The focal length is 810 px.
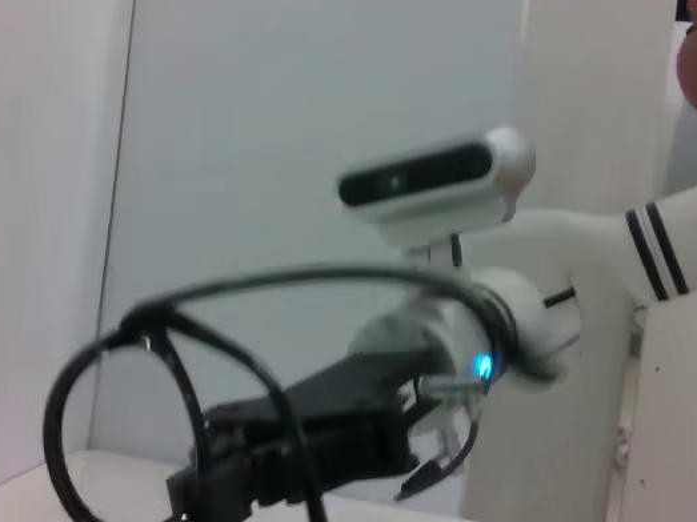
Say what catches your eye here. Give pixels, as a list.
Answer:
- glasses (117, 437)

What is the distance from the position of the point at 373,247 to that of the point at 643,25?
124.3 cm

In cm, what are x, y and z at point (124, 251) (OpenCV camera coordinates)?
(-23.4, -1.0, 84.3)

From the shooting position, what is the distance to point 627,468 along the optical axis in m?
1.797

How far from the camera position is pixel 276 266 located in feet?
2.667

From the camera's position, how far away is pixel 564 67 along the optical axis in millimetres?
1528

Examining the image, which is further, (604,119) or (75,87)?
(604,119)

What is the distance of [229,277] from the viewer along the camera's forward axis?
2.691 feet

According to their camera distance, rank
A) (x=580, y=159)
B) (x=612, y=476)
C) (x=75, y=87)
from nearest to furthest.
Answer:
(x=75, y=87)
(x=580, y=159)
(x=612, y=476)

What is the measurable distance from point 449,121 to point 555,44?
81.1cm

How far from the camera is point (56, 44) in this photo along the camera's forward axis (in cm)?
71.8

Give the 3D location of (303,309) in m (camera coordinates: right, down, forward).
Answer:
(-0.045, 0.049, 0.806)

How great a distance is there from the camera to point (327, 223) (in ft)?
2.631

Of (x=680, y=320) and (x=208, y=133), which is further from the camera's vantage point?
(x=680, y=320)

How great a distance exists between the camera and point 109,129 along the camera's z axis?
83.1cm

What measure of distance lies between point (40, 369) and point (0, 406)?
0.064m

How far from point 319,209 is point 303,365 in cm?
15.6

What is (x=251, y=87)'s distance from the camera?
2.684ft
